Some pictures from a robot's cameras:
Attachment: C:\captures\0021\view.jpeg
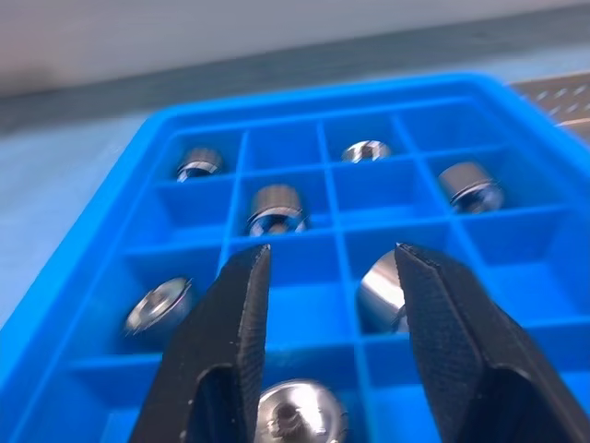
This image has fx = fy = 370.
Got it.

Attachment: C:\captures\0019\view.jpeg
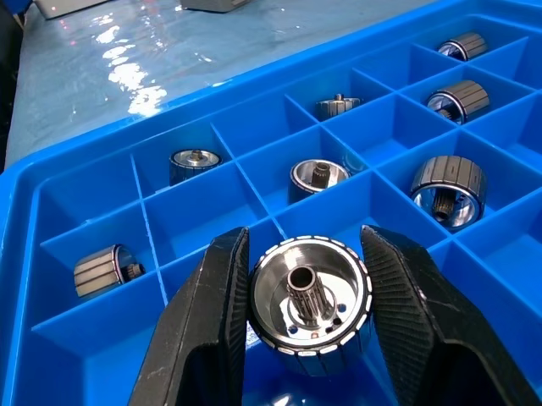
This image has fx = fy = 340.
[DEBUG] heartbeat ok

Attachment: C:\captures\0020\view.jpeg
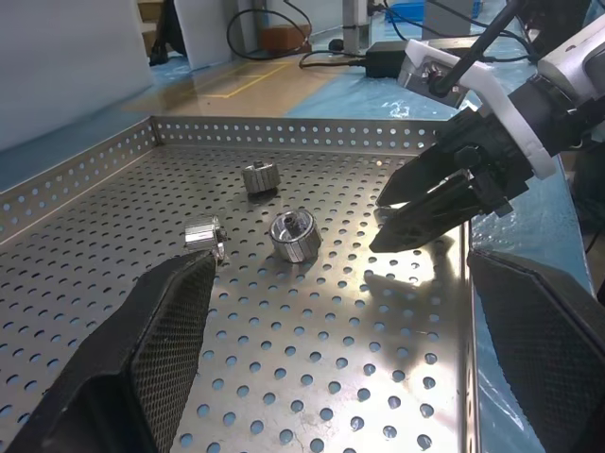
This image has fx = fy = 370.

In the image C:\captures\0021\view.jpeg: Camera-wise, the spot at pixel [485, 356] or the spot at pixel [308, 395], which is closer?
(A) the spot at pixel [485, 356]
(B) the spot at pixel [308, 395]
A
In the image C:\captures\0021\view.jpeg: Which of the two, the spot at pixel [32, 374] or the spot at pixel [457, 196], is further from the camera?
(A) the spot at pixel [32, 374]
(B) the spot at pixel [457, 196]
B
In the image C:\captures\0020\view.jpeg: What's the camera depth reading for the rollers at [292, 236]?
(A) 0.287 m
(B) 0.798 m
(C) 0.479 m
A
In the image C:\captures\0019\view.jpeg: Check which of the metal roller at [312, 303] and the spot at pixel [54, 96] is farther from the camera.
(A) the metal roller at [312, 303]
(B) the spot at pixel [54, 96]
B
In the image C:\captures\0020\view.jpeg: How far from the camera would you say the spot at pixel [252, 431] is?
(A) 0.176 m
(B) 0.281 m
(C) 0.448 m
A
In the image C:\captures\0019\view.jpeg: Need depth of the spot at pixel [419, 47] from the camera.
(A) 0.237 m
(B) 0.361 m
A
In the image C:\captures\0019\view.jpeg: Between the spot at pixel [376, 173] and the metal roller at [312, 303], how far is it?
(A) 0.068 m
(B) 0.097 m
B
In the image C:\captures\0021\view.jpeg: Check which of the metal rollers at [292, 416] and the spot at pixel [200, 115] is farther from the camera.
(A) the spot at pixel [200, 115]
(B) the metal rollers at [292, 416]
A
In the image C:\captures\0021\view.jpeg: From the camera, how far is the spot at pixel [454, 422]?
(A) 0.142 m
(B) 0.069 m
B
